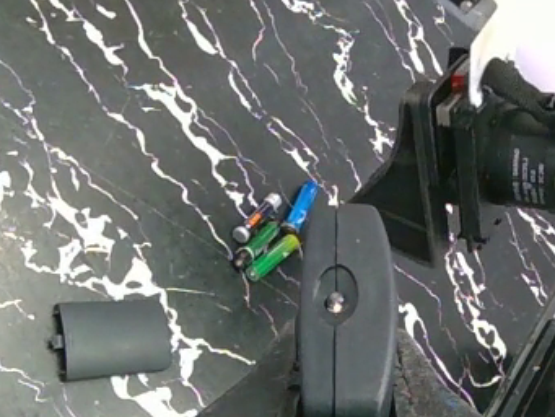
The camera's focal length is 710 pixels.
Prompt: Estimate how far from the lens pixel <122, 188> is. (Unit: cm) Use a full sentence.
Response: The distance from the camera to pixel <122, 188> is 40.1 centimetres.

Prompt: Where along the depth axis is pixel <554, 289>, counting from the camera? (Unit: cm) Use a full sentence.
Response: The image puts pixel <554, 289> at a depth of 63.6 centimetres.

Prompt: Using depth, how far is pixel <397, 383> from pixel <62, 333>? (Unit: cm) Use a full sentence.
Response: The distance of pixel <397, 383> from pixel <62, 333> is about 27.4 centimetres.

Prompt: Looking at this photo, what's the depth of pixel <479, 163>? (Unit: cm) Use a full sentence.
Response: The estimated depth of pixel <479, 163> from the camera is 34.6 centimetres.

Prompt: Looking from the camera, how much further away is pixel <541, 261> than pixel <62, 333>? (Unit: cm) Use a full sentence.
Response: Pixel <541, 261> sits deeper in the scene than pixel <62, 333>, by 29.0 centimetres.

